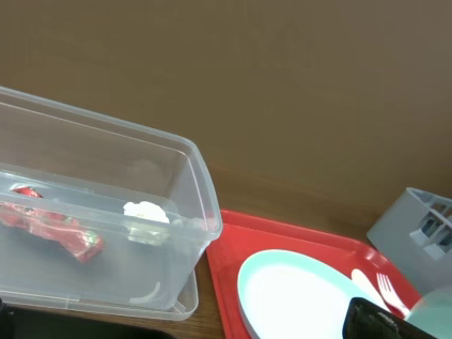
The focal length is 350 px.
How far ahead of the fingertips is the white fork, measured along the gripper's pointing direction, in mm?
270
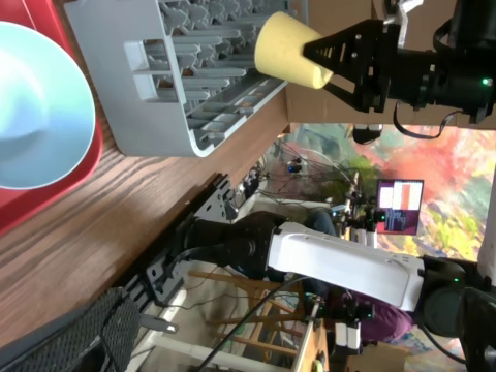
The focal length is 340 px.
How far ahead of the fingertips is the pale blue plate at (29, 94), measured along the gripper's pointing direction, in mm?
220
